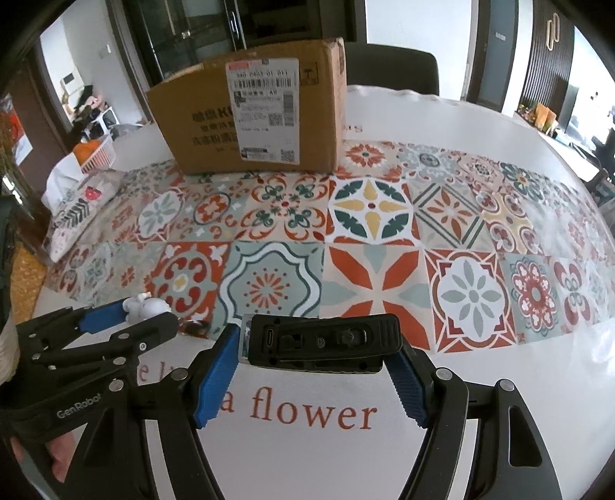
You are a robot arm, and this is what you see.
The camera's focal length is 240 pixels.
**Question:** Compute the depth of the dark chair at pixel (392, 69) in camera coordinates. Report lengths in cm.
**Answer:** The depth is 51.0 cm.

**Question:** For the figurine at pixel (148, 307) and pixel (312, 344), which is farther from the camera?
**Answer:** The figurine at pixel (148, 307) is more distant.

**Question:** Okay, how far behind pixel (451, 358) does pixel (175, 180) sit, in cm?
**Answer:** Pixel (175, 180) is farther by 15.6 cm.

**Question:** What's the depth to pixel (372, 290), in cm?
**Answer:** I'd say 18.9 cm.

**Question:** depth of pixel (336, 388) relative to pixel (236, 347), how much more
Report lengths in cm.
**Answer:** Depth difference is 4.8 cm.

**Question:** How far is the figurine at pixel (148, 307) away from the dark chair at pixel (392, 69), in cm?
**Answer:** Straight line: 81.7 cm.

